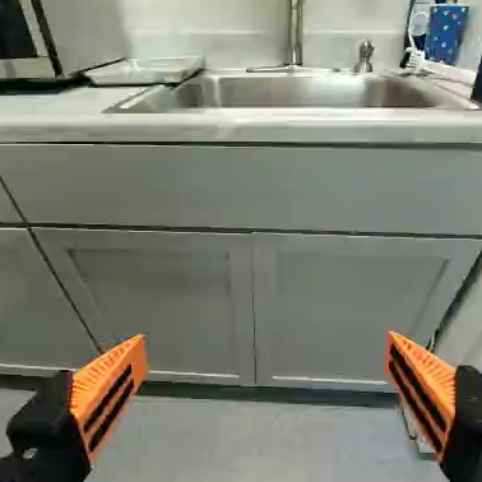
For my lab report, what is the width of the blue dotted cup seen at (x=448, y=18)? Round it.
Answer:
8 cm wide.
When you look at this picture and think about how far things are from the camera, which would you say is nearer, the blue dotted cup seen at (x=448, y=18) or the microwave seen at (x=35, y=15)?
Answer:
That would be the microwave.
